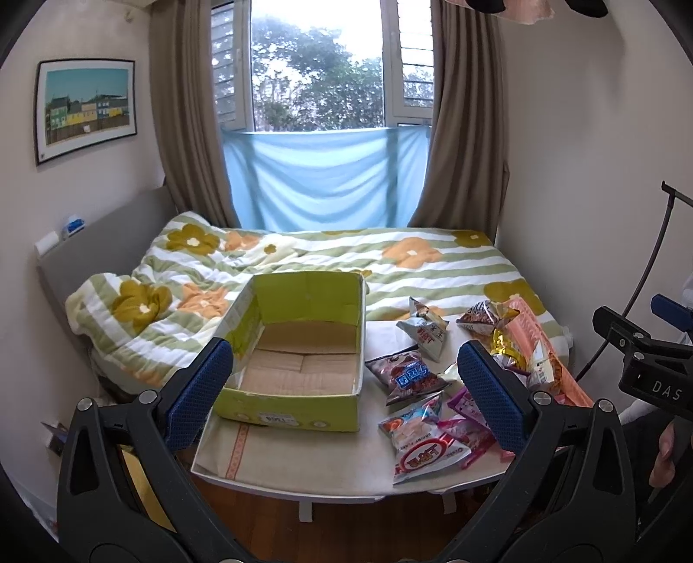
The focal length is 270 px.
Query: camera to the spot at pixel (344, 162) distance pls
Answer in cm.
Result: 145.8 cm
Query: Along the viewing direction, how far away is the spot at pixel (191, 114) in cm?
Result: 112.7 cm
Query: Would you say the spot at pixel (487, 458) is behind the spot at pixel (143, 164), depth-wise, from the camera's view? Write 1 for yes and 0 for no.
Result: 0
Query: What distance separates the spot at pixel (293, 370) from the camera in cm?
Result: 48.6 cm
Query: How far does the camera sit from the spot at pixel (221, 59) in cm?
Result: 117.7 cm
Query: Now find how far the spot at pixel (293, 370) is from the spot at pixel (143, 164). Answer in cm.
Result: 143.5 cm
Query: Estimate how far from the lens the spot at pixel (471, 277) is. Answer in cm.
Result: 106.4 cm
Query: How far is the spot at pixel (344, 162) from the spot at pixel (471, 277) in cm?
Result: 93.5 cm
